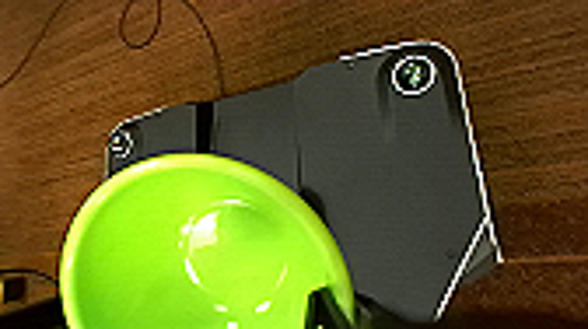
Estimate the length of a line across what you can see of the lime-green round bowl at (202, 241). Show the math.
Real size ~ 12.2 cm
Edge pixels: (68, 241), (330, 241)
Size in the image = 330 - 68 = 262 px
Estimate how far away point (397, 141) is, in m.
0.42
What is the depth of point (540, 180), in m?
0.45
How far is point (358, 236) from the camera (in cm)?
41.7
